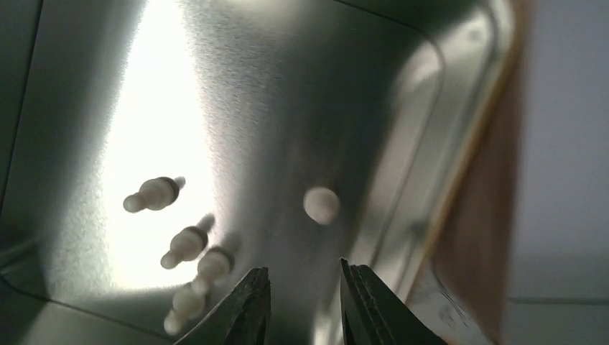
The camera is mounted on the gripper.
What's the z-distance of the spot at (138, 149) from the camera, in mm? 150 mm
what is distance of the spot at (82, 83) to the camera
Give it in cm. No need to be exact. 15 cm
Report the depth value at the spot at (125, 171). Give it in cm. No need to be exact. 15 cm
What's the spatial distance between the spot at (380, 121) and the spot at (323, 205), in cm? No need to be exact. 5 cm
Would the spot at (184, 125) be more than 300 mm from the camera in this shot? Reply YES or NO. NO
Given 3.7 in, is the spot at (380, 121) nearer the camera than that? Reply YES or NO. NO
